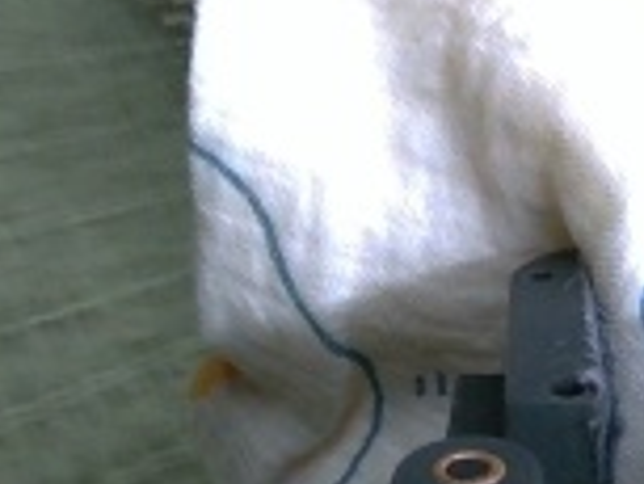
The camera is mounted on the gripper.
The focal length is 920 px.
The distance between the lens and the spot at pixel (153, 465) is 26 centimetres.
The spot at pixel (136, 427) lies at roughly 26 centimetres from the camera.
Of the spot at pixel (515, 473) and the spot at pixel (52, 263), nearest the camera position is the spot at pixel (515, 473).
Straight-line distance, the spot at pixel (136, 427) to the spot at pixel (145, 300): 4 centimetres.
